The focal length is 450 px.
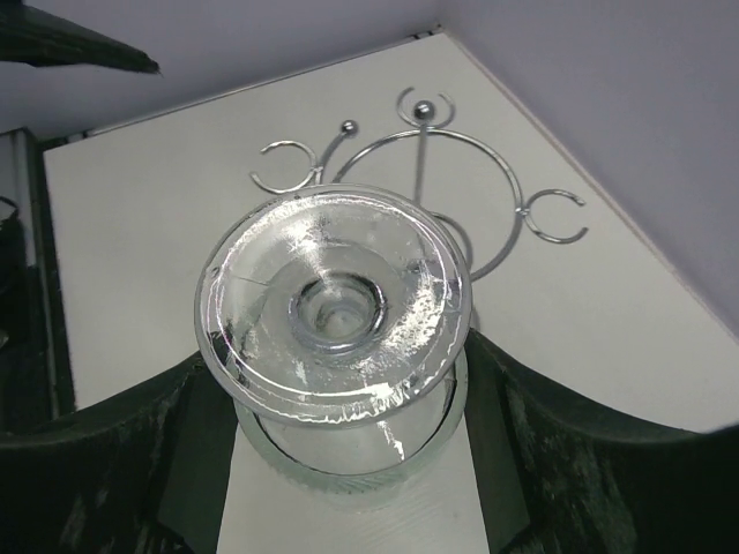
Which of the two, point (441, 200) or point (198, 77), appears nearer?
point (441, 200)

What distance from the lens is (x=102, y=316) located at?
543 millimetres

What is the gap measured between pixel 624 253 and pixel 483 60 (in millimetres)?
426

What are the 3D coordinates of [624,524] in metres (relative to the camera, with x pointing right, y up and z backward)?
(0.032, -0.032, -0.058)

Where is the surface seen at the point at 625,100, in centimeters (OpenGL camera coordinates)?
(31.2, 22.0, -55.4)

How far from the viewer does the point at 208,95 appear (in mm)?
790

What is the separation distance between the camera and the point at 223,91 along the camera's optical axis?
0.794 meters

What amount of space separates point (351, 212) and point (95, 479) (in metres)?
0.065

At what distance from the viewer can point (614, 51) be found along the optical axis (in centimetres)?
54.0

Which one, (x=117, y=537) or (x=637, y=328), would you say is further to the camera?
(x=637, y=328)

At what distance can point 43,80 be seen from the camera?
671mm

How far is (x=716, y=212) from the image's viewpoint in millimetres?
497

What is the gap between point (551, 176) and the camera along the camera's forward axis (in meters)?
0.651

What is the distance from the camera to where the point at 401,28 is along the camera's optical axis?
33.52 inches

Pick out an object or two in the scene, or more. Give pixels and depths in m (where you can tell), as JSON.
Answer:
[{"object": "rack", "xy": [424, 151], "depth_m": 0.670}, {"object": "glass", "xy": [337, 302]}]

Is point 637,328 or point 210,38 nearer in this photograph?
point 637,328

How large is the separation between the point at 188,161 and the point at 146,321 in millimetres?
266

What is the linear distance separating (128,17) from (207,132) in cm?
18.7
